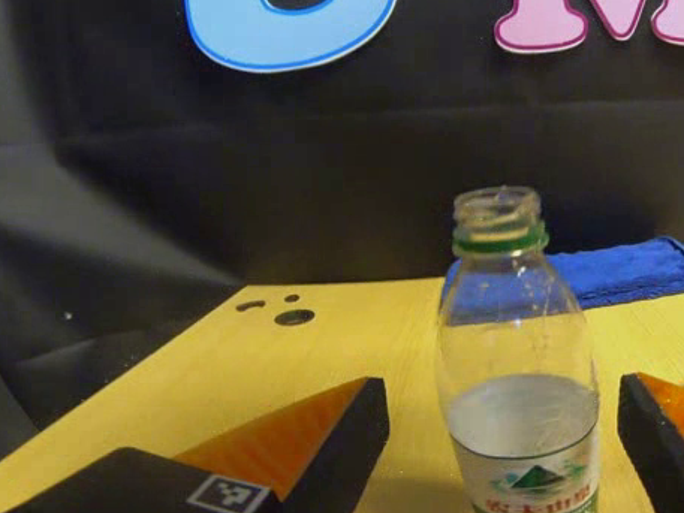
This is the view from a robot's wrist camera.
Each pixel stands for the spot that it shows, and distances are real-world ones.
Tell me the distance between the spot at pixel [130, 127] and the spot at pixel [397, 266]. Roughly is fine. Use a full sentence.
From the spot at pixel [130, 127] to the spot at pixel [397, 266] it is 44 centimeters.
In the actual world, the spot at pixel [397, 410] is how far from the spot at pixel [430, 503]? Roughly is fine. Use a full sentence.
The Euclidean distance from the spot at pixel [397, 410] to the spot at pixel [430, 503] measures 12 centimeters.
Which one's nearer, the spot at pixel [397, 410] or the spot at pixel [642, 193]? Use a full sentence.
Comparing the spot at pixel [397, 410] and the spot at pixel [642, 193], the smaller distance from the camera belongs to the spot at pixel [397, 410].
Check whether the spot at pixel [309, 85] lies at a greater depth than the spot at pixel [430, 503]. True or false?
true
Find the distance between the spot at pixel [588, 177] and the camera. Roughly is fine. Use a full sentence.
The depth at the spot at pixel [588, 177] is 53 centimeters.
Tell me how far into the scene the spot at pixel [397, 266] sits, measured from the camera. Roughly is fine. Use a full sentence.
The spot at pixel [397, 266] has a depth from the camera of 65 centimeters.
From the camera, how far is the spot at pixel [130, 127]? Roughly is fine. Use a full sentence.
Looking through the camera, the spot at pixel [130, 127] is about 63 centimeters away.
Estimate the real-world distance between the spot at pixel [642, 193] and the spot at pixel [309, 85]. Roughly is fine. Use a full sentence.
The vector from the spot at pixel [642, 193] to the spot at pixel [309, 85] has a length of 46 centimeters.
